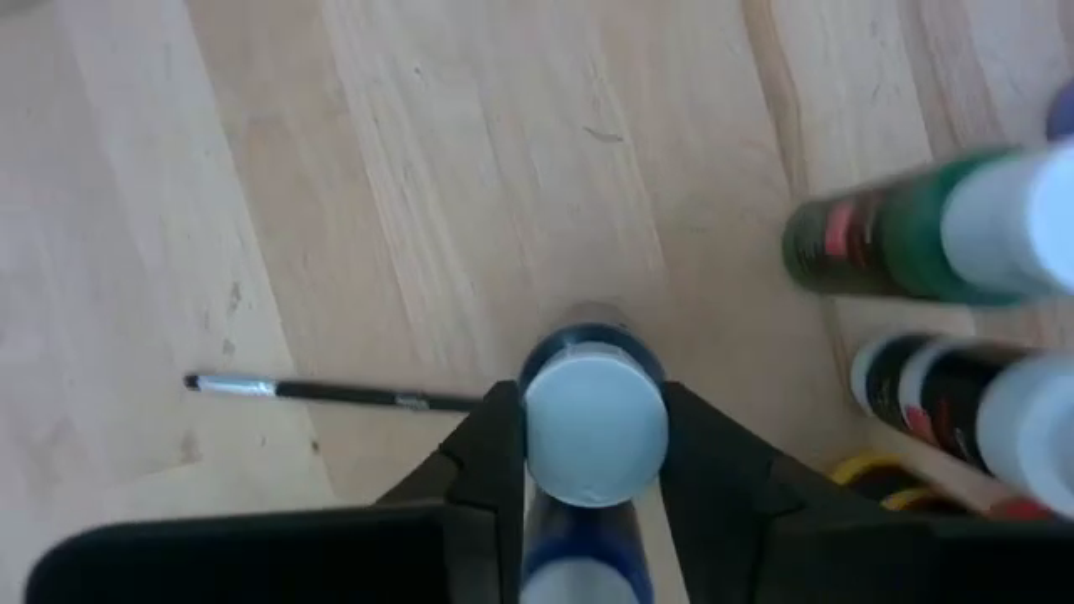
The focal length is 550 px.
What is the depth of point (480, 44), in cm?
18.7
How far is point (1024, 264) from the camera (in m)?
0.090
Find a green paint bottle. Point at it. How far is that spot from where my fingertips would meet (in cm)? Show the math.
Where the fingertips would meet: pixel (591, 402), depth ≈ 11.0 cm
Green paint bottle: pixel (948, 235), depth ≈ 10.3 cm
Forward = object depth - fingertip depth = 10.3 - 11.0 = -0.7 cm
Right of the fingertips ≈ 6.8 cm
Down from the fingertips ≈ -3.3 cm
Distance = sqrt(forward^2 + right^2 + down^2) = sqrt((-0.7)^2 + 6.8^2 + (-3.3)^2) = 7.6 cm
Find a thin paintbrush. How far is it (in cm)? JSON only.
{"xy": [237, 385], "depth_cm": 20.1}
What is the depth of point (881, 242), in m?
0.121
